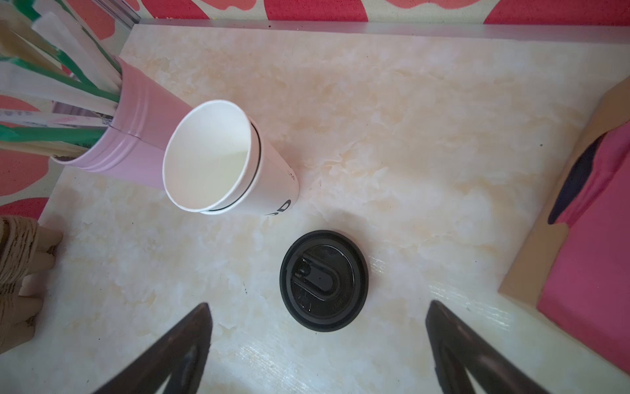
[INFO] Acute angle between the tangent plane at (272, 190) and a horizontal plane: 83 deg
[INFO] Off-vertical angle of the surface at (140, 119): 4 deg
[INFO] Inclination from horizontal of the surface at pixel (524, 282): 88 deg
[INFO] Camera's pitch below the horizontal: 68 deg
